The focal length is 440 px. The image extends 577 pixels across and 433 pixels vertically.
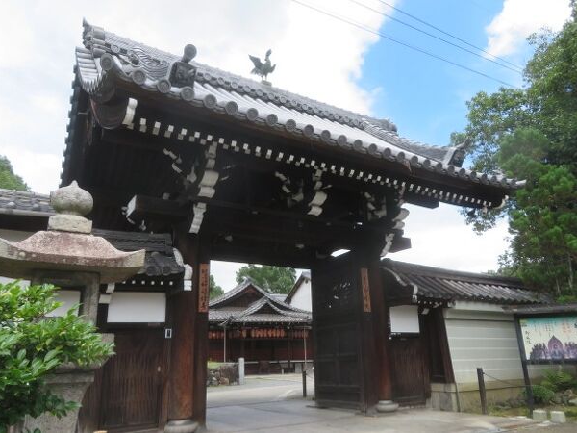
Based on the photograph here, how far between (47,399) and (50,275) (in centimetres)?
142

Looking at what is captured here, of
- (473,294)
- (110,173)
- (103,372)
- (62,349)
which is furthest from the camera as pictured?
(473,294)

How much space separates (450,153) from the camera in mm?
8635

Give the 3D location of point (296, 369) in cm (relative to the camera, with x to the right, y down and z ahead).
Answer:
(55, 1018, 2959)

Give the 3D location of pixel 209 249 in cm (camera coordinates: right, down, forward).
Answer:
(-136, 57, 760)

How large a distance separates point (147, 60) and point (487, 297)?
8.84 meters

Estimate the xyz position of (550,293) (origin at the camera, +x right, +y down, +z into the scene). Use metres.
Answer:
(6.57, 1.94, 11.06)

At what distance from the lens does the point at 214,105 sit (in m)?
5.51

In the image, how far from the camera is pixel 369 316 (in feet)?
28.2

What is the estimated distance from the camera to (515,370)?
1053 centimetres

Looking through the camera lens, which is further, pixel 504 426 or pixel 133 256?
pixel 504 426

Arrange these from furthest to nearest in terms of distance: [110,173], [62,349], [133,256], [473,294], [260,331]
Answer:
1. [260,331]
2. [473,294]
3. [110,173]
4. [133,256]
5. [62,349]

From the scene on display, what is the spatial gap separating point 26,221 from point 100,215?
1.54 meters

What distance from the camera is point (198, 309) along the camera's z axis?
7.06 m

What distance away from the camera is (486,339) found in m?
10.3

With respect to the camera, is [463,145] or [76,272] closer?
[76,272]

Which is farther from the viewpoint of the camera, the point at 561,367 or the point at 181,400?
the point at 561,367

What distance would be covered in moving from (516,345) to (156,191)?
9.23m

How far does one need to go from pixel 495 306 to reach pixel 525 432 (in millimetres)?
3795

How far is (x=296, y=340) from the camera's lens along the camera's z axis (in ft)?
98.4

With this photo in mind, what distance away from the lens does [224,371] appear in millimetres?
23195

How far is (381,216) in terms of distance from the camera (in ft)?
28.9

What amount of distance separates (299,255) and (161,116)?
5357 mm
